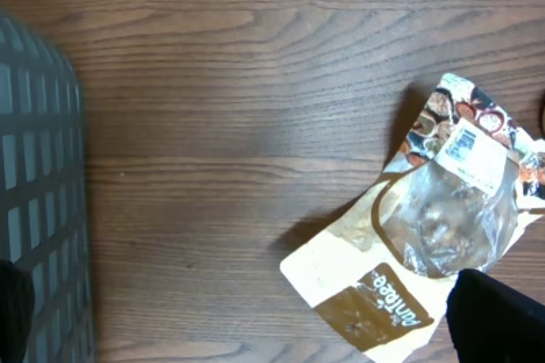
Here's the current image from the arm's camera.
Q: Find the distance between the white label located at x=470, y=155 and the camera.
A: That's 31.8 cm.
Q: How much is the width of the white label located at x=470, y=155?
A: I'd estimate 4.9 cm.
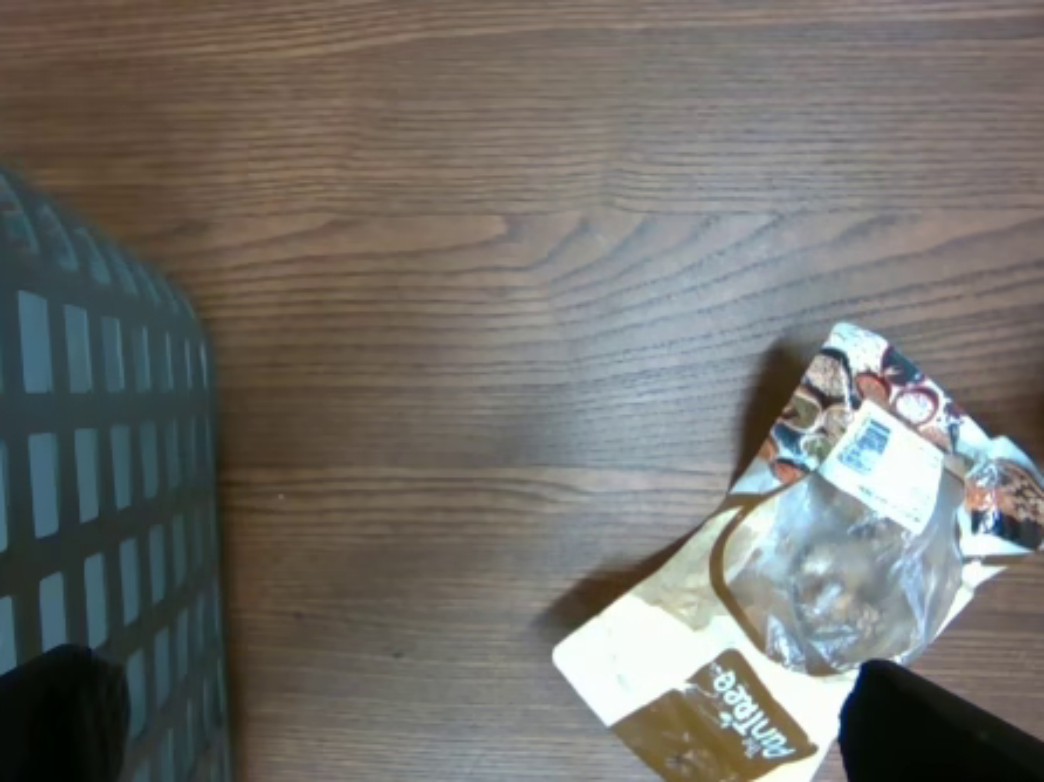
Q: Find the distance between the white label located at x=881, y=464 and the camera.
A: That's 31.8 cm.
